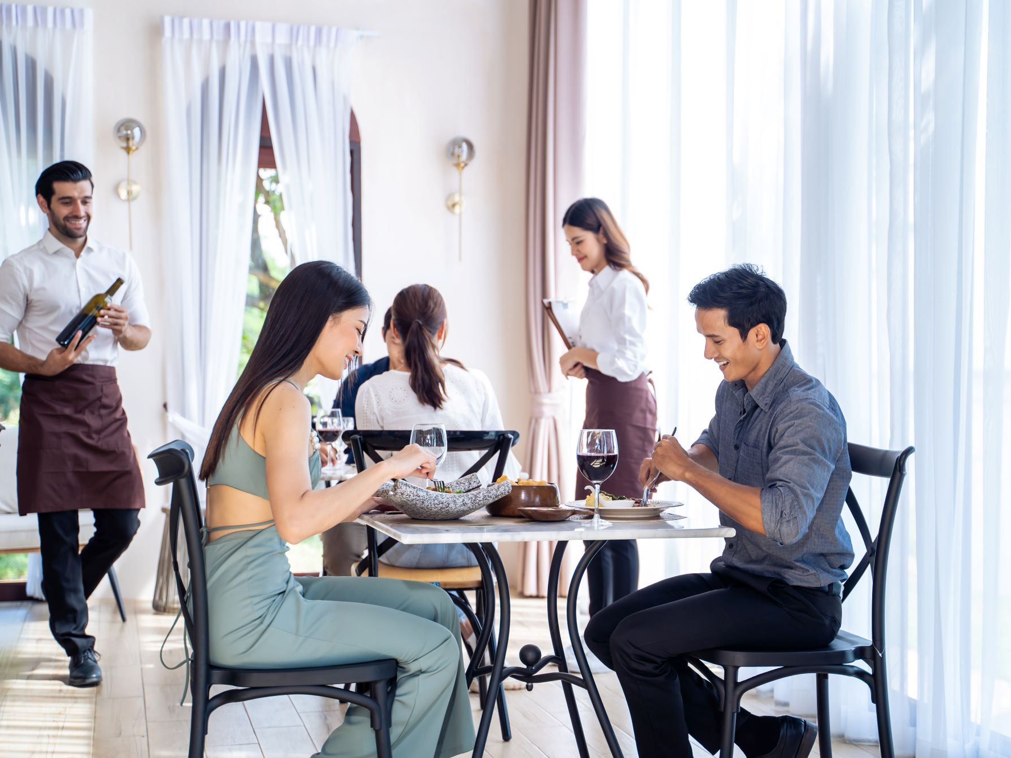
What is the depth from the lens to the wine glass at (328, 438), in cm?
311.5
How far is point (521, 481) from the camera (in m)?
2.045
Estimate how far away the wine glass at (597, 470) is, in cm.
195.3
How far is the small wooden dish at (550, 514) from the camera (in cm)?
193.4
